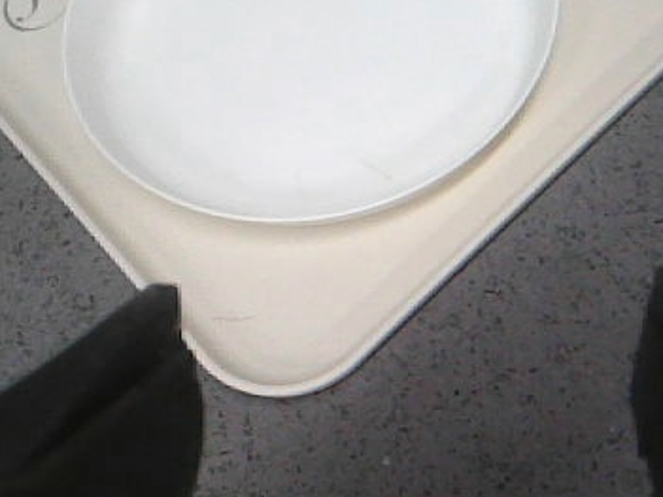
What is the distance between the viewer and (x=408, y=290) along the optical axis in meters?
0.30

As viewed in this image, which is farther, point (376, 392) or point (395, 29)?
point (395, 29)

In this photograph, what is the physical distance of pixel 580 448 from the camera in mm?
276

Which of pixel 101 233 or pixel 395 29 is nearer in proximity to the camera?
pixel 101 233

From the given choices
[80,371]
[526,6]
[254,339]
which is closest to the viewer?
[80,371]

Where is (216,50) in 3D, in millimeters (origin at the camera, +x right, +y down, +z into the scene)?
(-45, -77, 361)

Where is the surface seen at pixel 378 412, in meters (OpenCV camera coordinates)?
(0.015, 0.050, 0.292)

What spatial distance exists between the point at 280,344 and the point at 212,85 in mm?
108

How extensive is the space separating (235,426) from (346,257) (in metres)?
0.06

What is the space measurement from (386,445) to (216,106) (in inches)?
5.57

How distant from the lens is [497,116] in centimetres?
32.1

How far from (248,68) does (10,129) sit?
0.09 m

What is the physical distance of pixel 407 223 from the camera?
31.7 cm

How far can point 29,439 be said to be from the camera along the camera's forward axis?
8.0 centimetres

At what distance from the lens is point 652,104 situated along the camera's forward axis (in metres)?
0.32

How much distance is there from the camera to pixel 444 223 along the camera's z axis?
31.4 centimetres

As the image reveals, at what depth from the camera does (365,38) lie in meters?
0.35

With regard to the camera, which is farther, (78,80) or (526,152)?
(78,80)

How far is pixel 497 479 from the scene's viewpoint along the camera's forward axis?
27.7 cm

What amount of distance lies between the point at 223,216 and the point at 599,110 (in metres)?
0.14

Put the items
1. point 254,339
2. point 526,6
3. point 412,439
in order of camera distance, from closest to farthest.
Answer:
point 412,439 < point 254,339 < point 526,6

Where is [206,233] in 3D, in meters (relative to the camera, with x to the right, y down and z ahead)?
(-0.043, -0.006, 0.329)

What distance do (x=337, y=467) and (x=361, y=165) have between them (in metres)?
0.10
